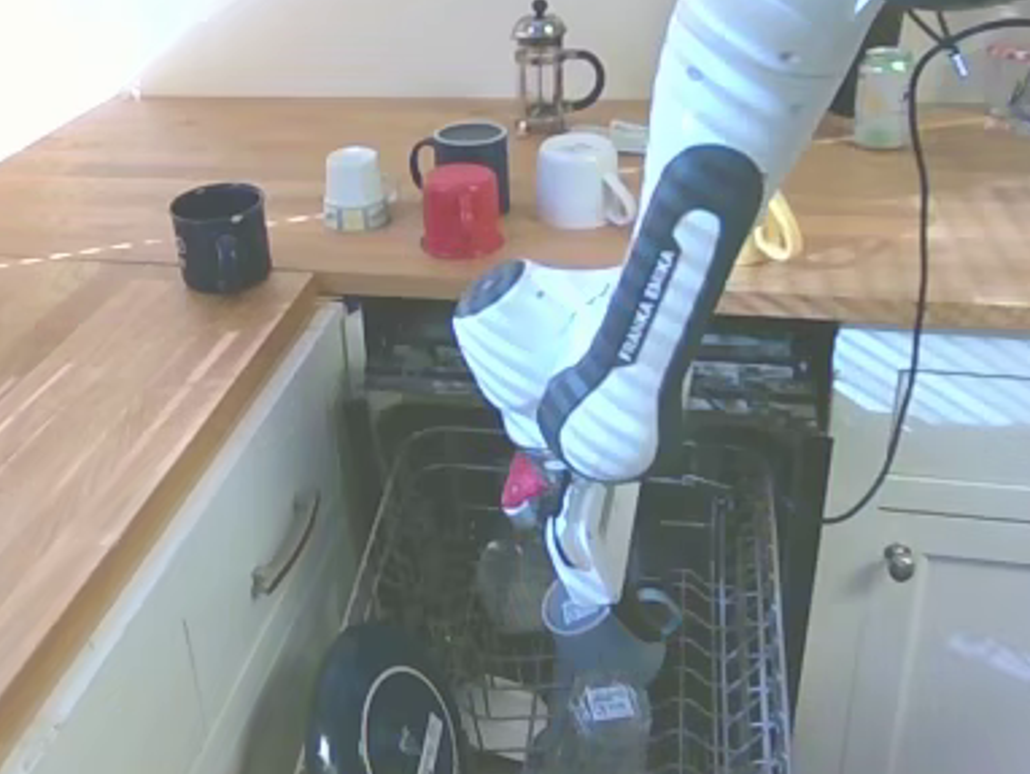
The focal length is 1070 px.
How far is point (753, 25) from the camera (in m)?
0.604
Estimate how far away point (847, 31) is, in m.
0.608
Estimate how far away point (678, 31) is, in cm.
64.3
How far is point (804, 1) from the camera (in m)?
0.591
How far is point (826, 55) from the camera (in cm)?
61.2
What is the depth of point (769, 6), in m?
0.596
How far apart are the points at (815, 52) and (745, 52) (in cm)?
3.8
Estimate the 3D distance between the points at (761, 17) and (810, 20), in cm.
2.6
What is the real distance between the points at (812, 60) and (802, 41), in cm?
1.6
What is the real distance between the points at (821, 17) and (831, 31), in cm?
1.3
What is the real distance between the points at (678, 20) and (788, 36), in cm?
6.8
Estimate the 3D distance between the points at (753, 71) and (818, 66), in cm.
3.7
